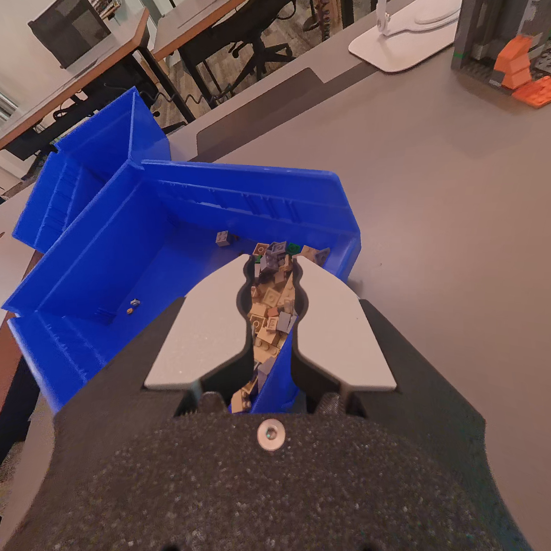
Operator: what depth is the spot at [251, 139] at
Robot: 40.0 centimeters.
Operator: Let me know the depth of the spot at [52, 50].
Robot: 166.5 centimeters.
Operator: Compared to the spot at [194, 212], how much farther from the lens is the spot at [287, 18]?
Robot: 211.3 centimeters.
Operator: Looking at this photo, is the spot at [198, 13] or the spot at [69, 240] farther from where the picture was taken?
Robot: The spot at [198, 13].
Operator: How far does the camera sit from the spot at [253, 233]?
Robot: 27.3 centimeters.
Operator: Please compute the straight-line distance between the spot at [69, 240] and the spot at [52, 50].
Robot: 251.2 centimeters.
